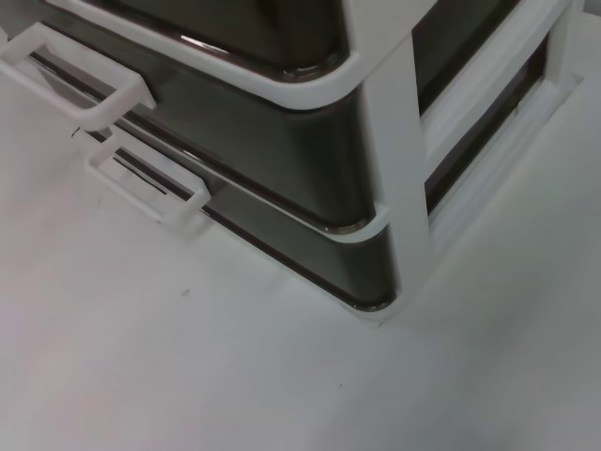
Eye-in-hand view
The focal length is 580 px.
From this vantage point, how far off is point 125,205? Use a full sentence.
Measured from the camera, point 125,205 is 452mm away.
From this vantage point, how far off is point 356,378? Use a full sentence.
Measured from the camera, point 356,378 is 338mm away.
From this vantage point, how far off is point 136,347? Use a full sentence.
Measured from the camera, point 136,347 is 382mm away.
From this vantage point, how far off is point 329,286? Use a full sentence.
Measured from the camera, point 329,286 is 355mm away.
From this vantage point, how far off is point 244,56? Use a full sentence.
Measured from the camera, point 244,56 is 200mm away.
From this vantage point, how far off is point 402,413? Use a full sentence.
Measured from the camera, point 402,413 is 322mm away.
